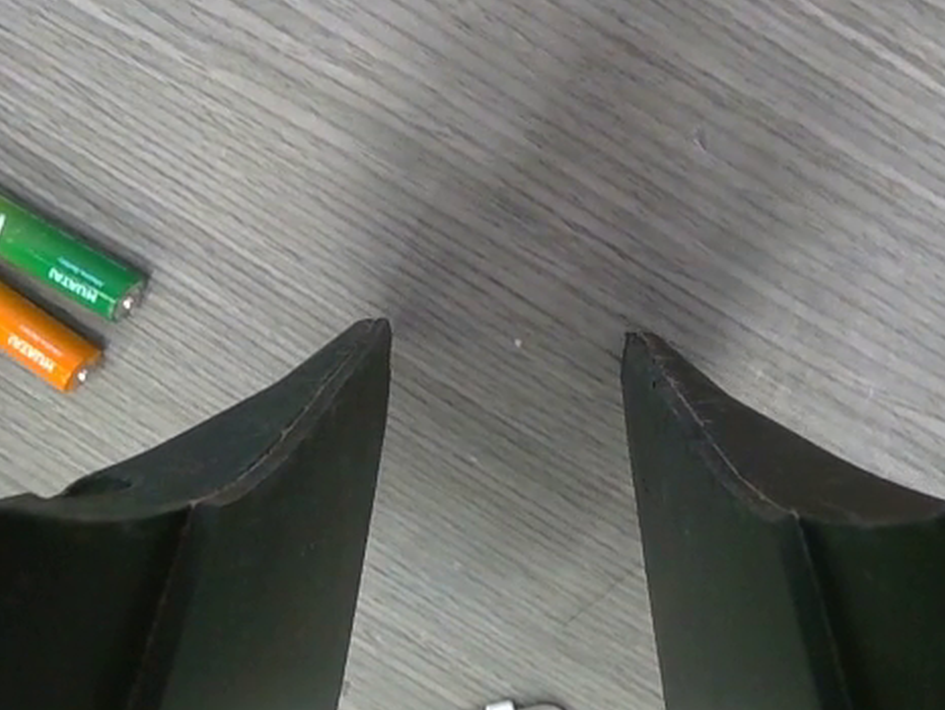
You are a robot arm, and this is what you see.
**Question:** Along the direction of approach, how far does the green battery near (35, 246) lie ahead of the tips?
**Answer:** 1.4 centimetres

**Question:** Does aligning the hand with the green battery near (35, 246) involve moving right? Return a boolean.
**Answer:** false

